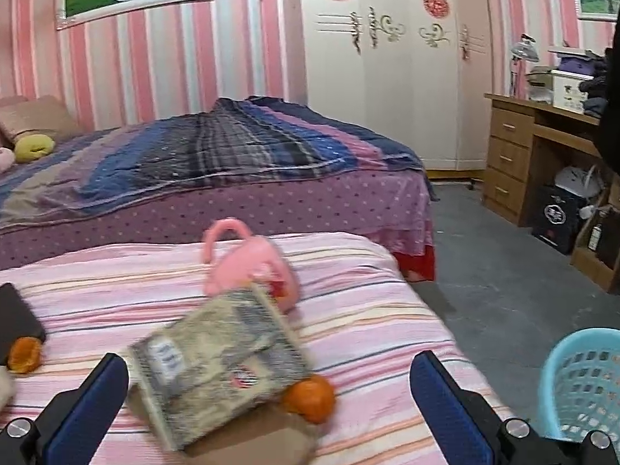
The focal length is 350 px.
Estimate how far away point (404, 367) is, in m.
0.256
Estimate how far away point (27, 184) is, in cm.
93.9
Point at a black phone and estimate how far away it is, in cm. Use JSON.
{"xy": [6, 326], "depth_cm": 31.1}
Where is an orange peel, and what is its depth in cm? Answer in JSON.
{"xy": [311, 396], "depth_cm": 22.3}
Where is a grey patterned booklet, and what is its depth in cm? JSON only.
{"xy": [219, 379], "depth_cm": 23.5}
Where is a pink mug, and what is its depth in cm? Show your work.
Position in the image: (250, 262)
Opposite edges: (202, 253), (295, 274)
Span in the image = √((295 − 202)² + (274 − 253)²) = 95 px
Actual span ≈ 8.9 cm
Depth = focal length × actual span / span in the image = 350 × 8.9 / 95 = 32.8 cm
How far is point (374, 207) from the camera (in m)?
0.912
